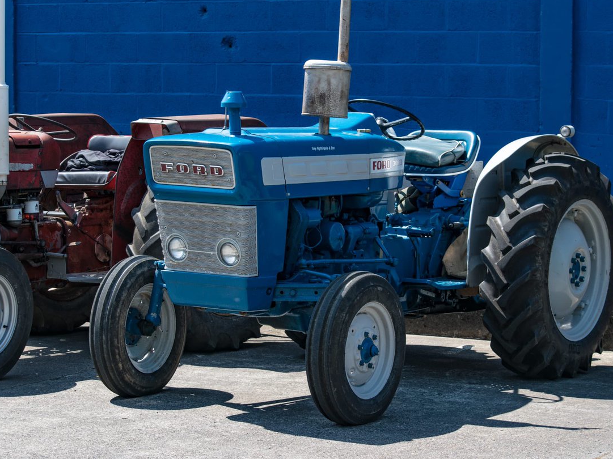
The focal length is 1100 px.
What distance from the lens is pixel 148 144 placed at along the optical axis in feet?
17.5

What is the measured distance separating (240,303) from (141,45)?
16.7 ft

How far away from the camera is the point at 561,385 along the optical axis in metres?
5.96

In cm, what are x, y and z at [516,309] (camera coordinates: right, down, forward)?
(111, 43, 580)

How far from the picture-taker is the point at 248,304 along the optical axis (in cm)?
515

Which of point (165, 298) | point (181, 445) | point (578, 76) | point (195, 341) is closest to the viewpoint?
point (181, 445)

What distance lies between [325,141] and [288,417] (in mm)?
1371

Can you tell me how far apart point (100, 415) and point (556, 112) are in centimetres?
450

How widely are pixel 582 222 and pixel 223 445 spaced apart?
9.19 ft

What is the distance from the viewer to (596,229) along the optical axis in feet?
21.2

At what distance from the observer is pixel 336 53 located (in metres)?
9.08

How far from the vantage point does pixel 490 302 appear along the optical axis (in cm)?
580

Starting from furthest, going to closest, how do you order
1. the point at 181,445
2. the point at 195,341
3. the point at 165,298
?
the point at 195,341, the point at 165,298, the point at 181,445

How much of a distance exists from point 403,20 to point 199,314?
10.9 feet

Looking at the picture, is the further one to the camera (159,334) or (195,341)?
(195,341)

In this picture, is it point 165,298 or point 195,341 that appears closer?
point 165,298

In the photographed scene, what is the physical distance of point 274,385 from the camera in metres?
6.00

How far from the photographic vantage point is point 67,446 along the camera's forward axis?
4.72 metres

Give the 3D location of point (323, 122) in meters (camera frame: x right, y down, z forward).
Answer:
(0.09, -0.55, 5.57)

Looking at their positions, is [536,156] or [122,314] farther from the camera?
[536,156]

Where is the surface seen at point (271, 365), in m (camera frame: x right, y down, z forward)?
(-0.21, 0.82, 6.59)

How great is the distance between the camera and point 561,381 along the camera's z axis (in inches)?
239

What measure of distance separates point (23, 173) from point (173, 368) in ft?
6.08
